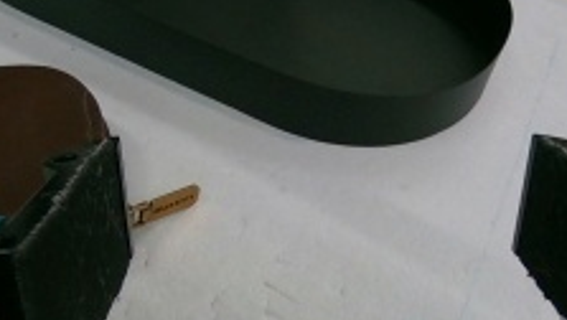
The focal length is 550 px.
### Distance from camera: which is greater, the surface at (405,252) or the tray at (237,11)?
the tray at (237,11)

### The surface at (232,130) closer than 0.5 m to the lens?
yep

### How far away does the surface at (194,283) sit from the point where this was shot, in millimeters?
~188 mm

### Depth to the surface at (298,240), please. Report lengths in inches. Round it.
~8 in

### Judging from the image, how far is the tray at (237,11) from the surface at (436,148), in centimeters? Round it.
~13 cm

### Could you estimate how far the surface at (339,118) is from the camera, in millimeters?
~228 mm

